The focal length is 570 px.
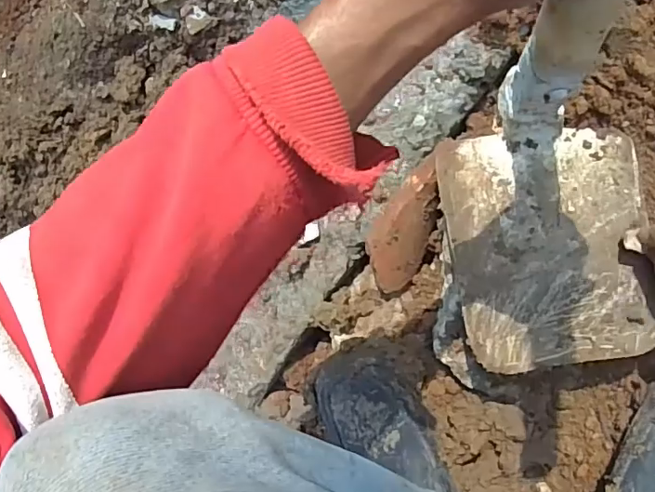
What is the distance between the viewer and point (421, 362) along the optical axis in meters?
0.482

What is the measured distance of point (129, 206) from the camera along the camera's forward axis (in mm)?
173

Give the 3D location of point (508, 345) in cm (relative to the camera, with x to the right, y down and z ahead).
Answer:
(13.0, 7.1, 39.2)

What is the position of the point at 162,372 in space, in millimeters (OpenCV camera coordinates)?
(-61, 44, 198)

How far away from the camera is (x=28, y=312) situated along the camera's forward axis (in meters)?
0.162

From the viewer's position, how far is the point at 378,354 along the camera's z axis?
47.4 centimetres

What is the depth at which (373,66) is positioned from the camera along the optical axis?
18.9 centimetres

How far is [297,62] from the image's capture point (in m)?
0.176

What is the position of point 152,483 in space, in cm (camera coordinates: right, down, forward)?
(-4.2, 5.2, 11.8)

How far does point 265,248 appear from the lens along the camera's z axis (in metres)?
0.201

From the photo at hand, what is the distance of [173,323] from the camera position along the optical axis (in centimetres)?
18.5

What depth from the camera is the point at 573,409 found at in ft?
1.469
